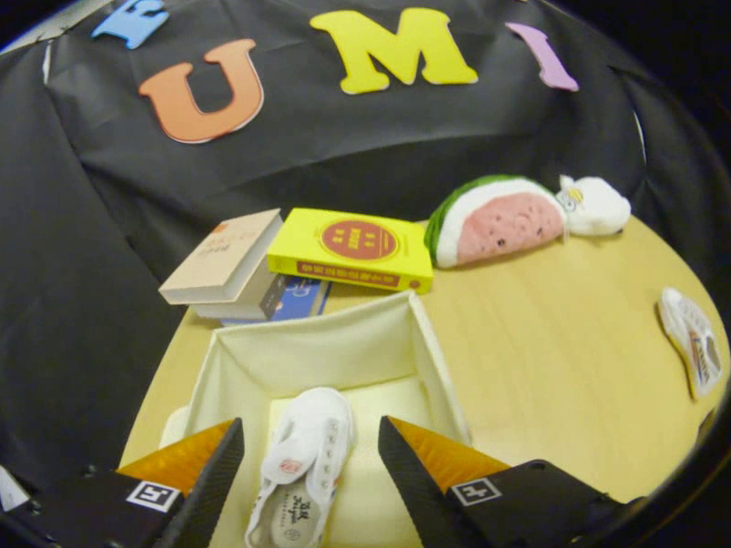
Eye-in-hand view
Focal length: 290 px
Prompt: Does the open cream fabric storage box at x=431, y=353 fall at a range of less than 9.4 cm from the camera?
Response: Nope

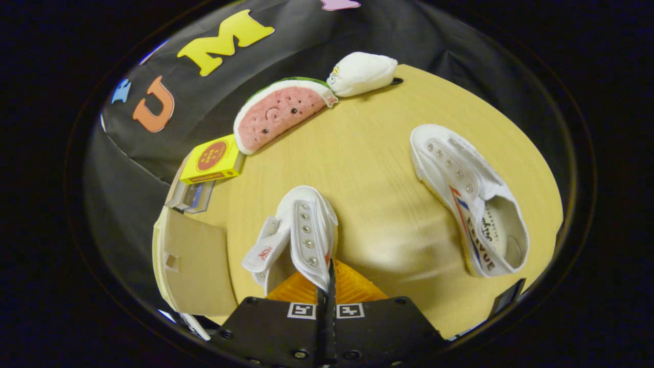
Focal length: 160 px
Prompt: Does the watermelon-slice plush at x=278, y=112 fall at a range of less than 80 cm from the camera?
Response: Yep

